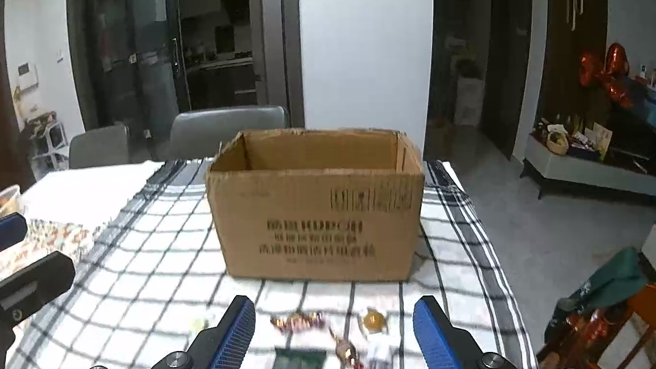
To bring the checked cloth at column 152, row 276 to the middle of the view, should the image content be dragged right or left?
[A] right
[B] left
A
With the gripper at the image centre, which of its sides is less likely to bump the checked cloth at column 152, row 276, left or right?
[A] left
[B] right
B
